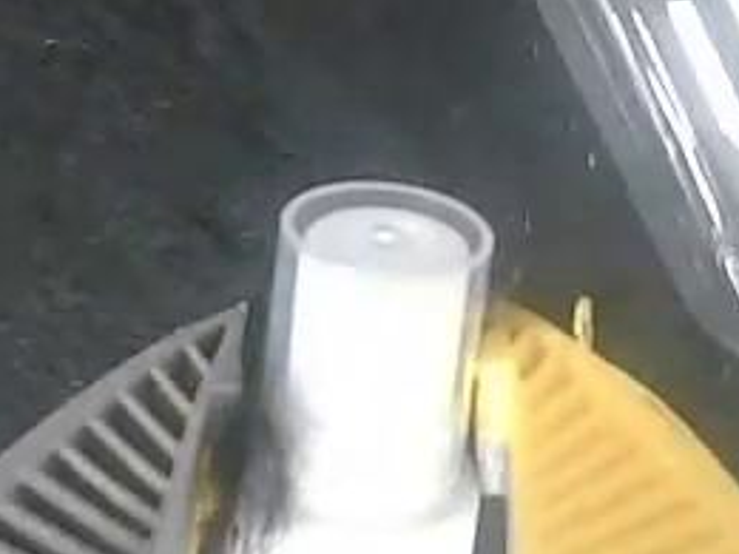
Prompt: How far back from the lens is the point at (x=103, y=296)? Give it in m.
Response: 0.225

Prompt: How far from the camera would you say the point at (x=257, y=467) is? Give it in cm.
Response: 13.1

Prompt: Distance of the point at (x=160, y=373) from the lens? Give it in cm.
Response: 12.4

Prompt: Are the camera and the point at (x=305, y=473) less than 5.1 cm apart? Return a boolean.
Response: False

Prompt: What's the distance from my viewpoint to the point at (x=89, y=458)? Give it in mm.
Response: 111

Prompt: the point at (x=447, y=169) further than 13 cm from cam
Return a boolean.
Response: True

